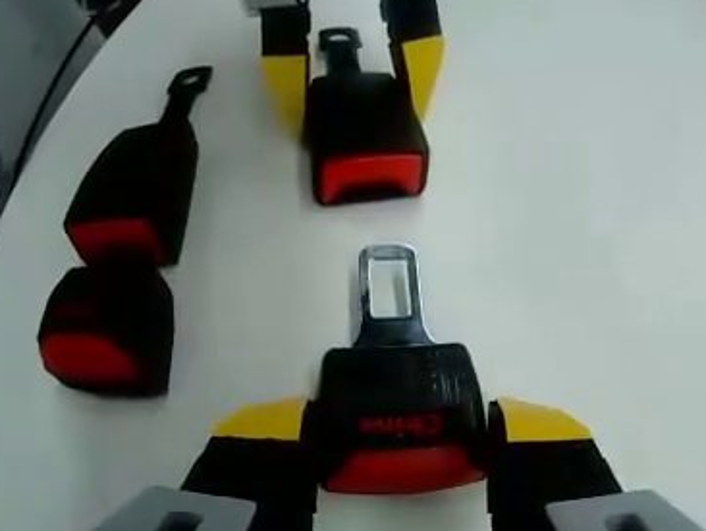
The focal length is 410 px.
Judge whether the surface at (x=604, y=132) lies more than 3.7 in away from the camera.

Yes

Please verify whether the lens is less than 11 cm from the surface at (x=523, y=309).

No

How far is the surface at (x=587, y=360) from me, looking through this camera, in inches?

5.9 in

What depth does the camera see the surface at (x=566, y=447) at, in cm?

7.7 cm

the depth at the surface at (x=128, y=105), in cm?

24.1 cm

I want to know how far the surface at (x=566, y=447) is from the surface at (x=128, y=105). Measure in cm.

30.4 cm

